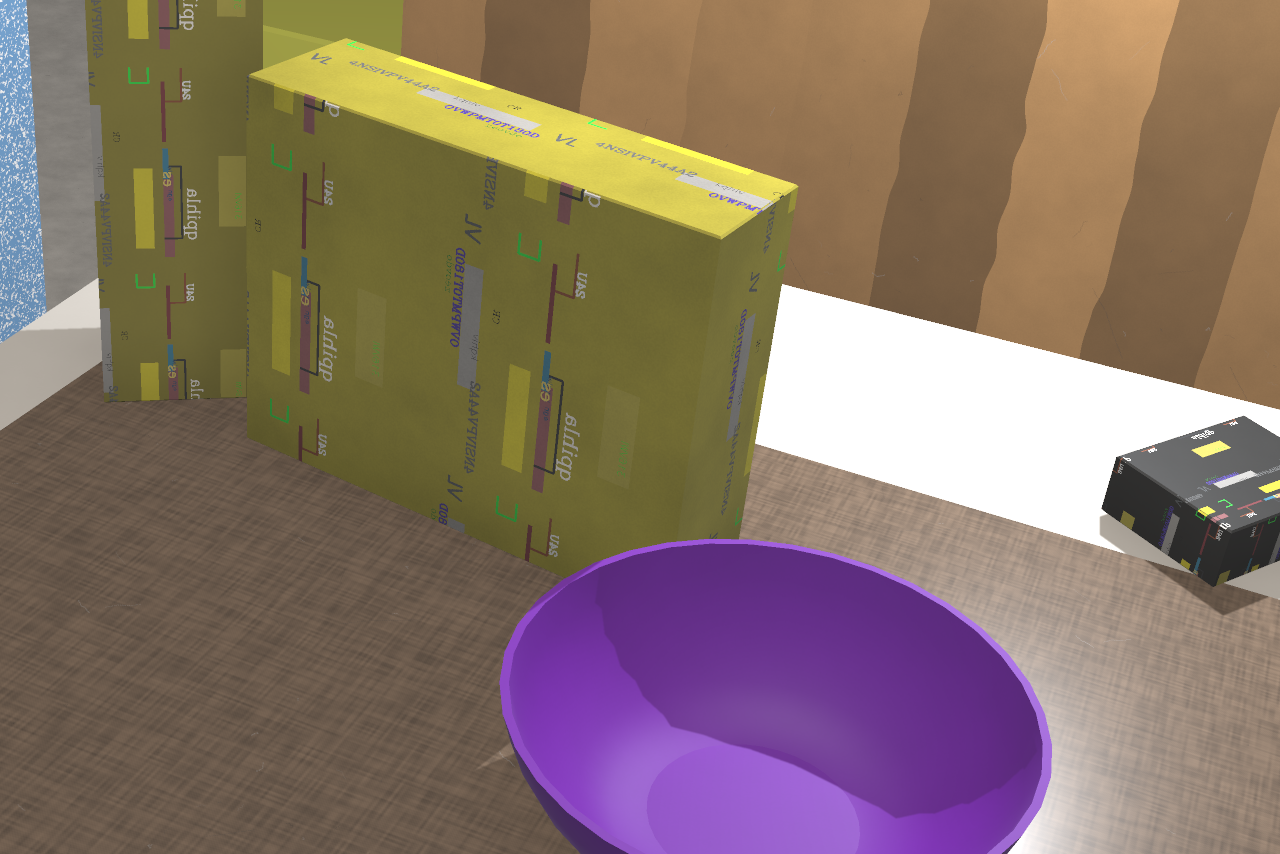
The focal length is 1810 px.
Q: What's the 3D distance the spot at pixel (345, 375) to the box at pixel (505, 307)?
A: 9.3 cm
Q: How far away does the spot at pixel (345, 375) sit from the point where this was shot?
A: 73.4 cm
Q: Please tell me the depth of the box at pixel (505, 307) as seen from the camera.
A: 67.7 cm
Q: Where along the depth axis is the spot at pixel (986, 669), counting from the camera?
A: 62.0 cm
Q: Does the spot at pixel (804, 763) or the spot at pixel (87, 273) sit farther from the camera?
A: the spot at pixel (87, 273)
